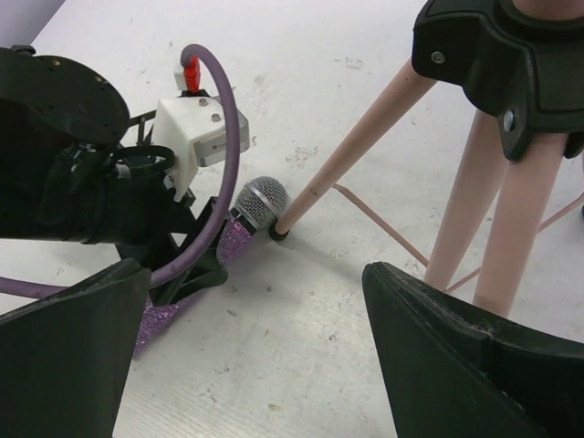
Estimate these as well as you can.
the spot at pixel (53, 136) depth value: 7.1 inches.
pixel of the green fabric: Not in the image.
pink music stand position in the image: (353, 153)
